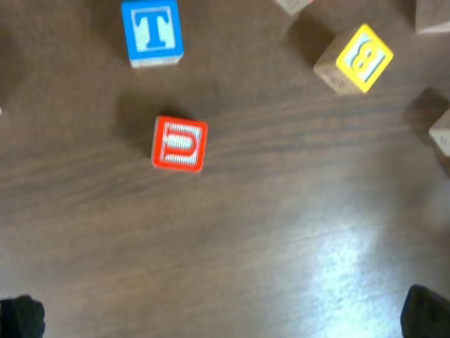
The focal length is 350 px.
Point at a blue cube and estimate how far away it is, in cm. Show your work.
Location: (154, 35)
Endpoints: (126, 35), (180, 29)
Apparent span = √((180 - 126)² + (35 - 29)²) = 54 px
Physical span ≈ 3.0 cm
Depth = focal length · physical span / apparent span = 350 · 3.0 / 54 = 19.4 cm
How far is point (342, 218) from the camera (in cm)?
27.3
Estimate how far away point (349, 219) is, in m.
0.275
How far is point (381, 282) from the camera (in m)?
0.293
